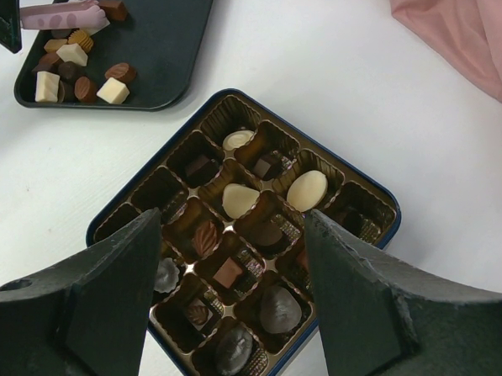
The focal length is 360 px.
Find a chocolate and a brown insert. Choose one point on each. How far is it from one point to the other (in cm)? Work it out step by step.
Chocolate: pixel (122, 71), depth ~ 42.1 cm
Brown insert: pixel (178, 232), depth ~ 30.6 cm
Offset in the image plane ~ 18.9 cm
Depth offset = 42.1 - 30.6 = 11.5 cm
Total distance = sqrt(offset in the image plane**2 + depth offset**2) = sqrt(18.9**2 + 11.5**2) = 22.1 cm
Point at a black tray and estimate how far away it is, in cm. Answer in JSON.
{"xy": [154, 41], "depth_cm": 44.5}
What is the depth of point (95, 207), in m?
0.375
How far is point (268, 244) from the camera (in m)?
0.290
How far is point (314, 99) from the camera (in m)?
0.354
